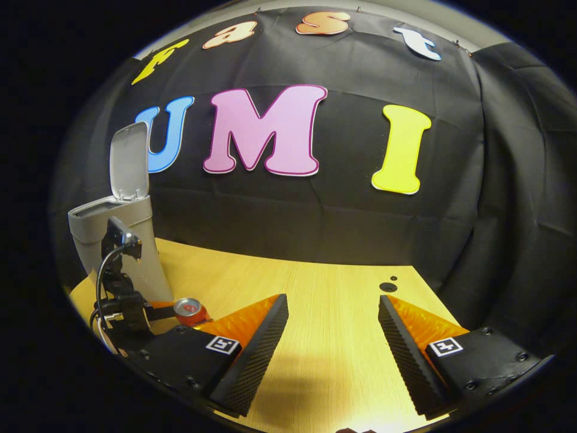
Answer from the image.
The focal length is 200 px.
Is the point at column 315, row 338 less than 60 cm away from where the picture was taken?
yep
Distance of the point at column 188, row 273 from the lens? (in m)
roughly 0.515 m
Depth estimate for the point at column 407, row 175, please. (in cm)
roughly 44.0 cm
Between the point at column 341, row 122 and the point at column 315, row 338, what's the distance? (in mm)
roughly 557 mm
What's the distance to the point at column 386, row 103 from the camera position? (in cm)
roughly 38.2 cm
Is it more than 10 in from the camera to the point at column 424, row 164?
yep
